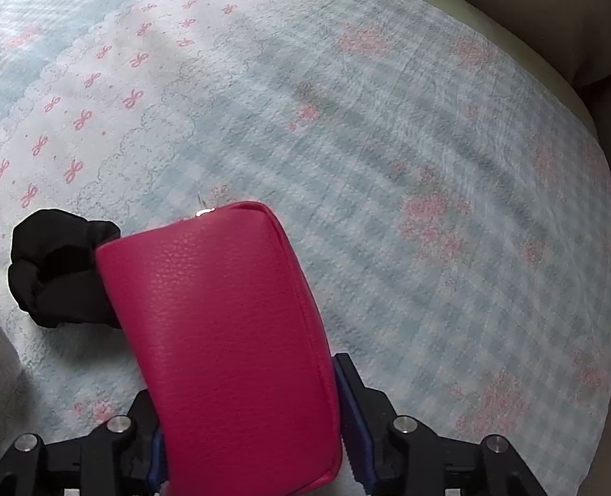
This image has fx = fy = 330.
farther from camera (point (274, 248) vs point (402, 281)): point (402, 281)
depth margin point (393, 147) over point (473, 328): 3 centimeters
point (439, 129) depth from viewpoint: 21 centimeters
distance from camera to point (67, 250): 12 centimeters
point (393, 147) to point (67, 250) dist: 19 centimeters
